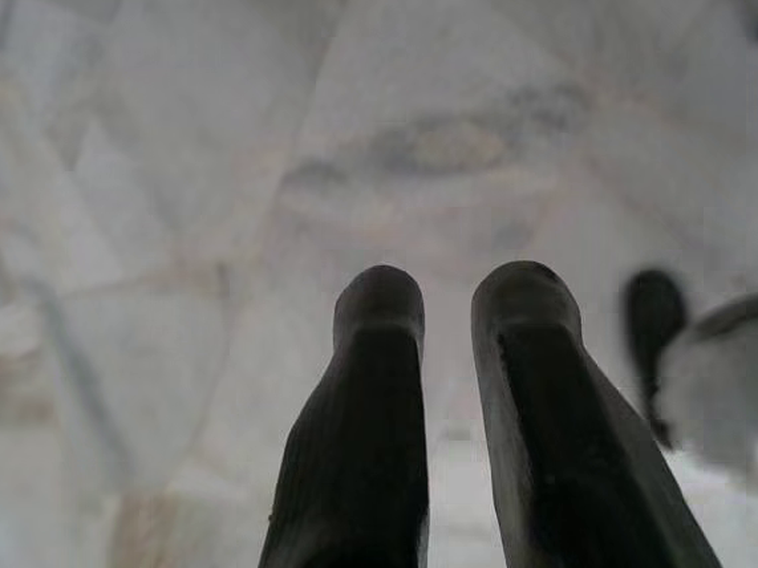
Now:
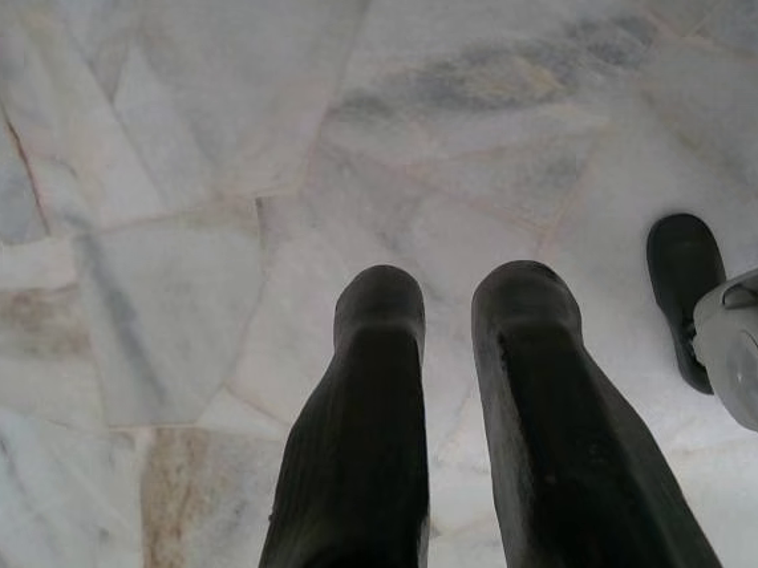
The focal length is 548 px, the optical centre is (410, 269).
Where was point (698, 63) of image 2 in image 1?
[636, 127]
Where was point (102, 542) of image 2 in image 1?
out of view
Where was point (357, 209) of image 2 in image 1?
[316, 272]
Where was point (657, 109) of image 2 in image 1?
[600, 172]
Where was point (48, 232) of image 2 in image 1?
[9, 300]
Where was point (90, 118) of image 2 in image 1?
[50, 186]
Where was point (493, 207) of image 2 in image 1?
[448, 269]
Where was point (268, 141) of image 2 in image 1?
[227, 207]
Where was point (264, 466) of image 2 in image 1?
[234, 530]
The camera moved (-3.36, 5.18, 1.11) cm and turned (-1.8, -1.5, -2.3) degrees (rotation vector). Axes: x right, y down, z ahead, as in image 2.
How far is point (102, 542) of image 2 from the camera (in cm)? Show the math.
Match in image 1: out of view, so can't triangulate
Estimated depth ≈ 83.7 cm
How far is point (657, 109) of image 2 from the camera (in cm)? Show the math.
Match in image 1: (600, 172)
Lens distortion: small
Corrected for the turn = (600, 172) rotated by (1.8, 1.5, 2.3) degrees = (622, 161)
Shift in y = 161 - 109 = 52 px
Pixels from centre = 161 - 269 = -108 px
Depth = (focal length * move down - pixels from centre * move ahead) / shift = (548 * 5.18 - (-108) * 1.11) / 52 = (2838.64 - (-119.88)) / 52 = 2958.52 / 52 = 56.9 cm
